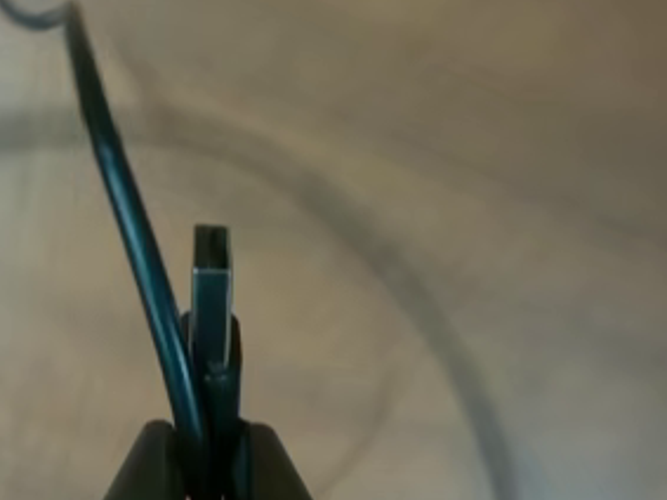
Could you tell me how far apart the surface at [510, 253] and the surface at [378, 100] really are? Report lengths in centimetres.
7.5
Which is at a greater distance from the camera, the surface at [510, 253] or the surface at [15, 366]?
surface at [510, 253]
Between the surface at [3, 3] and the surface at [453, 36], what's the distance? Report lengths in centimetres.
16.9
